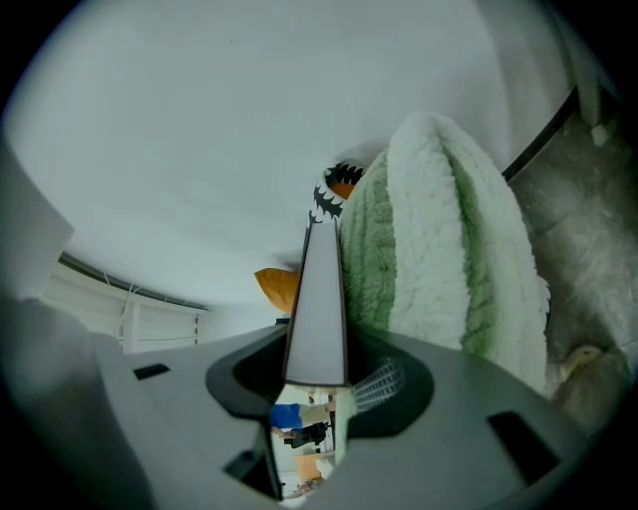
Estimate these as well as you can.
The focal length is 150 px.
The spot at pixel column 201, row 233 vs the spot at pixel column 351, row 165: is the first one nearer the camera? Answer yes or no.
No.

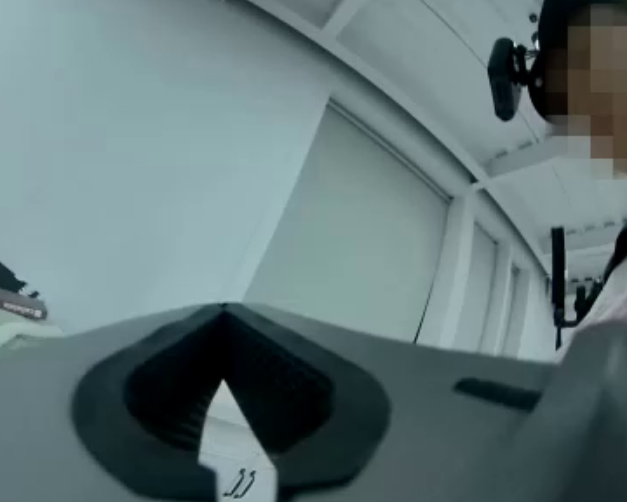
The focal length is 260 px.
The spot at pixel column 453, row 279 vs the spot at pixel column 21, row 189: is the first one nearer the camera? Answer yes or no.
No.

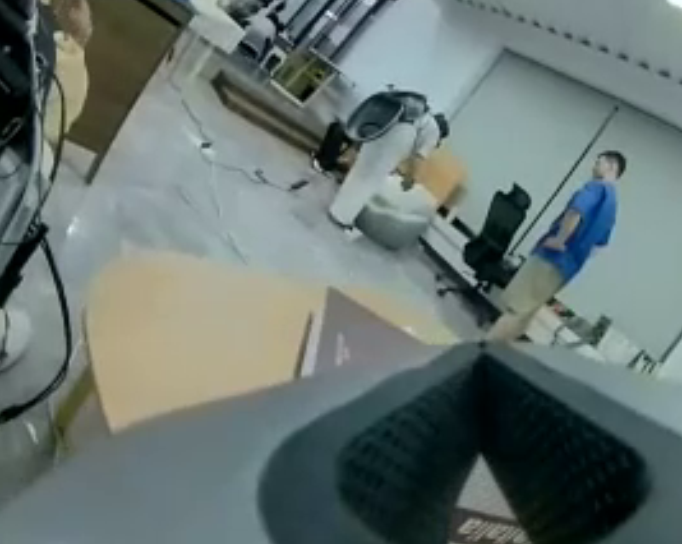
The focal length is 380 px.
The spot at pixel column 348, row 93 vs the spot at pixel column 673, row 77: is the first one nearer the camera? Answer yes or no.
No.

